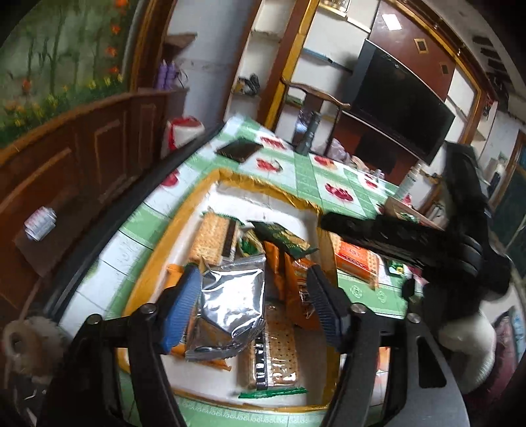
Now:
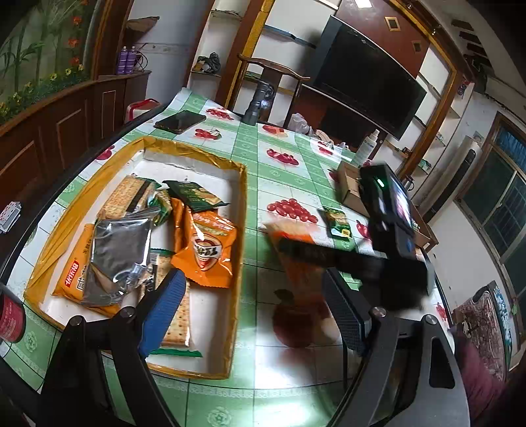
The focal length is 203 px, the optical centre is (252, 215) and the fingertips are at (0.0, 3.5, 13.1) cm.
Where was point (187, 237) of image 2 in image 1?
[292, 286]
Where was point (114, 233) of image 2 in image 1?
[226, 285]
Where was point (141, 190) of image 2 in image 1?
[230, 231]
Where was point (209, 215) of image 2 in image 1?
[306, 262]
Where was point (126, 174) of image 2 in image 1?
[204, 208]
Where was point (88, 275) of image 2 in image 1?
[195, 330]
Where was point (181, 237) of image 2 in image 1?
[283, 284]
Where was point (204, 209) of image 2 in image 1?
[302, 256]
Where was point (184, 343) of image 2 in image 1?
[293, 383]
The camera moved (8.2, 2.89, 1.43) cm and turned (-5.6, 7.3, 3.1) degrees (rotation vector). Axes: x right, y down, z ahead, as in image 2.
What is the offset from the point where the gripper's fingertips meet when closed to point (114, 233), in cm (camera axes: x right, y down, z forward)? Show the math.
Same point in image 1: (226, 285)
Lens distortion: too large to triangulate
Depth: about 15.1 cm
Right of the camera: about -12.4 cm
Down from the camera: about 1.6 cm
From the fingertips = (right, down, depth) - fingertips = (-12.4, 1.6, 15.1) - (0.0, 3.5, 13.1) = (-12.4, -1.9, 2.0) cm
Between the fingers? no
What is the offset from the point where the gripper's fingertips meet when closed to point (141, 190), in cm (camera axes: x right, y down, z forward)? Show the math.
Same point in image 1: (230, 231)
Lens distortion: too large to triangulate
Depth: about 22.7 cm
Right of the camera: about -14.0 cm
Down from the camera: about -3.1 cm
From the fingertips = (right, down, depth) - fingertips = (-14.0, -3.1, 22.7) - (0.0, 3.5, 13.1) = (-14.0, -6.6, 9.6) cm
Between the fingers? no
